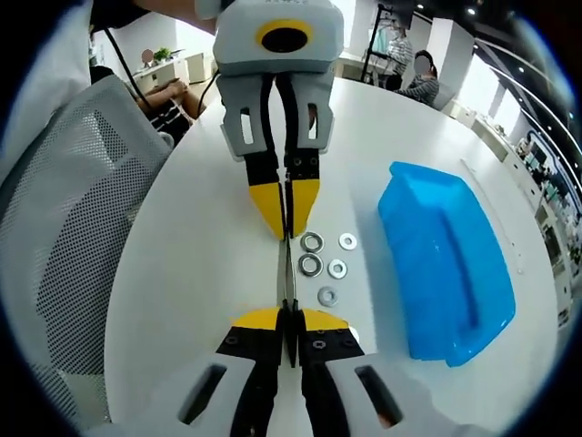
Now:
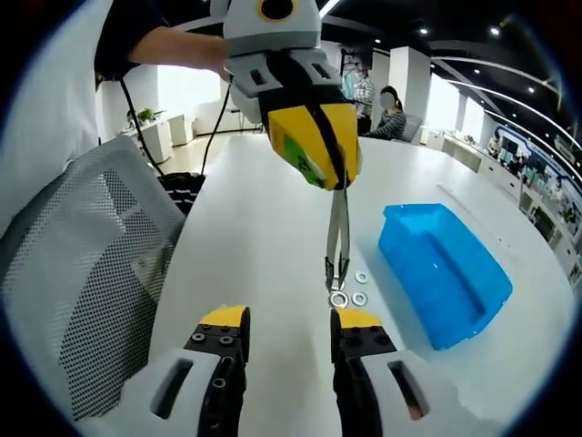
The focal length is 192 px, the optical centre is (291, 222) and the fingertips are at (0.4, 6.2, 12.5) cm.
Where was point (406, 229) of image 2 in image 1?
[415, 197]
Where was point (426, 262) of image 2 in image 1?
[430, 244]
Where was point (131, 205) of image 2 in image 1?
[116, 143]
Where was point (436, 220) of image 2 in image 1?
[453, 197]
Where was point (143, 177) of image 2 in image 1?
[130, 117]
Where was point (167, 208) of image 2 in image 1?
[154, 146]
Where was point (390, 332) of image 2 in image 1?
[360, 331]
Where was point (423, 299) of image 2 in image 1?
[414, 291]
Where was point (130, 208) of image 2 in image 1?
[115, 149]
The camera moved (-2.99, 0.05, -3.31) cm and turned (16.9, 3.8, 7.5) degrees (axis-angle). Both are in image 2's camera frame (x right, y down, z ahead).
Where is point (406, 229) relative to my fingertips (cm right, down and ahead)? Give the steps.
Match in image 1: (415, 197)
Lens distortion: too large to triangulate
Estimated depth ≈ 16.3 cm
Right of the camera ≈ 11.2 cm
Down from the camera ≈ 0.7 cm
Offset = (right, down, depth) − fingertips = (11.2, 0.7, 16.3) − (0.4, 6.2, 12.5) = (10.8, -5.5, 3.8) cm
Between the fingers? no
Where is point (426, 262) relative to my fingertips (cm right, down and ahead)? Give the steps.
Match in image 1: (430, 244)
Lens distortion: too large to triangulate
Estimated depth ≈ 13.8 cm
Right of the camera ≈ 12.0 cm
Down from the camera ≈ 3.6 cm
Offset = (right, down, depth) − fingertips = (12.0, 3.6, 13.8) − (0.4, 6.2, 12.5) = (11.6, -2.6, 1.3) cm
Between the fingers? no
